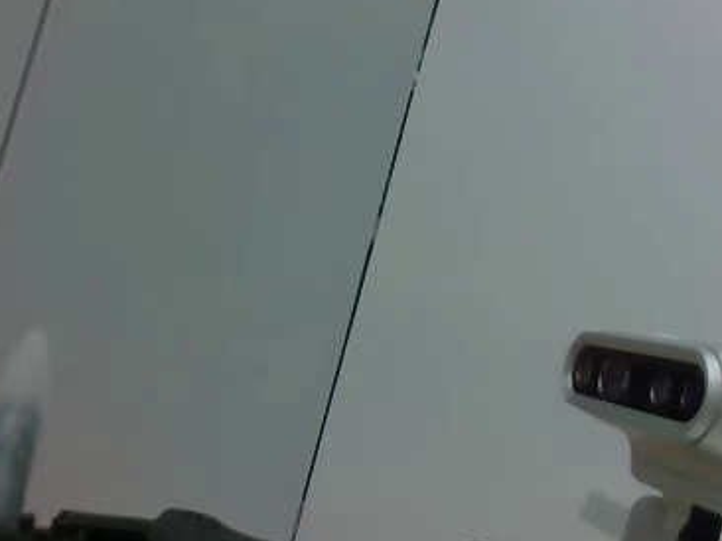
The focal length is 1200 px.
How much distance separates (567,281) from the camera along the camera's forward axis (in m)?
0.80

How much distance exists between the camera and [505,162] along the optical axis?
32.63 inches

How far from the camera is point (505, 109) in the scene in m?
0.84

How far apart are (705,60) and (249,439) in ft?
1.24

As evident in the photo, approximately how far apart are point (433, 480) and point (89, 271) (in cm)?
33.3

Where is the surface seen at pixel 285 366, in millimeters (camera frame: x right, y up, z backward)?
(-48, -61, -761)

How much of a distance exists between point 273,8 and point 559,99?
24.6 cm

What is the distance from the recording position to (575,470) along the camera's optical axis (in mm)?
773

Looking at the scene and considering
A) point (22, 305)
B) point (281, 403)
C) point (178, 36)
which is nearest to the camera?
point (22, 305)

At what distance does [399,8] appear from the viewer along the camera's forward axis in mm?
815

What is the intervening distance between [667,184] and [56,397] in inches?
16.85

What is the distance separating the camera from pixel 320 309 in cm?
79.1

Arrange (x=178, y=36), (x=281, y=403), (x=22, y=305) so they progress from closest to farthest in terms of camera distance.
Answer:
1. (x=22, y=305)
2. (x=178, y=36)
3. (x=281, y=403)

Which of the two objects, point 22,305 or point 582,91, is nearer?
point 22,305

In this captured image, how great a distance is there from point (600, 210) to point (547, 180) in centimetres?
4.1

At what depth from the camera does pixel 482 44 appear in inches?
33.57

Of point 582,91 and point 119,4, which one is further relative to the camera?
point 582,91

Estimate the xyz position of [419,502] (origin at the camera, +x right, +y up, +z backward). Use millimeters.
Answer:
(38, -153, -803)

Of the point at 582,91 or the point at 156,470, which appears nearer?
the point at 156,470

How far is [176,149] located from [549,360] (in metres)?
0.31

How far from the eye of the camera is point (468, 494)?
79.3cm

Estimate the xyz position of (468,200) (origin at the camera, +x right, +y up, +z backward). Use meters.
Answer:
(0.073, 0.048, -0.833)

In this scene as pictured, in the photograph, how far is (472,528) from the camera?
0.79 meters
